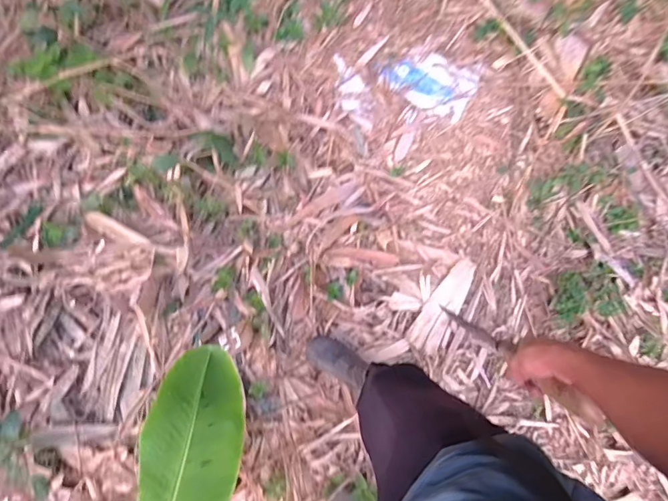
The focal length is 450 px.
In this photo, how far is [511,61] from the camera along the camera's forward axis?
160.7 centimetres

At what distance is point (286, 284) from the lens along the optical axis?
1.399 m

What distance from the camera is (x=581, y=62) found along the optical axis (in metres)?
1.571

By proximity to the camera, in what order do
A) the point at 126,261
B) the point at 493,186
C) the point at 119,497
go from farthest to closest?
the point at 493,186 → the point at 126,261 → the point at 119,497

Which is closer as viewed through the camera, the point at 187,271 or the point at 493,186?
the point at 187,271

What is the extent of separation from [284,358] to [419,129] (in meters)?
0.900

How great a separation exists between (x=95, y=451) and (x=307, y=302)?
723 millimetres

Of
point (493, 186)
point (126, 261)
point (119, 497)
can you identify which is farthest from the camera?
point (493, 186)

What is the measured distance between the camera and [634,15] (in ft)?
5.463

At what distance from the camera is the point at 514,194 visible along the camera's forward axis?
149.9 centimetres

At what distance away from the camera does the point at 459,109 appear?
1.583 metres

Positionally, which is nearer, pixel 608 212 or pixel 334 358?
pixel 334 358

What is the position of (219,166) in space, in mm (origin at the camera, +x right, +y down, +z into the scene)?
(-380, -278, 1480)

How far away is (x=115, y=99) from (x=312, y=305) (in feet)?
2.927

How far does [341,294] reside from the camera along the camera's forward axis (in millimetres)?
1368

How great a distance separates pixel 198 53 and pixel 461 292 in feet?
4.002

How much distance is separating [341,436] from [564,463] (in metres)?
0.667

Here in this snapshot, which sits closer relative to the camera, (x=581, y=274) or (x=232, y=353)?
(x=232, y=353)

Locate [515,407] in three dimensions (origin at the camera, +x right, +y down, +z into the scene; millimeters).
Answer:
(544, 470, 1338)

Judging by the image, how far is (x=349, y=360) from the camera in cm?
127.0

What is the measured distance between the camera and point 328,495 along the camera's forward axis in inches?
48.24

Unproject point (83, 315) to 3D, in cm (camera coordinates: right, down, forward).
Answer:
(-76.4, 19.9, 136.2)

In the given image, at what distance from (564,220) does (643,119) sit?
511mm
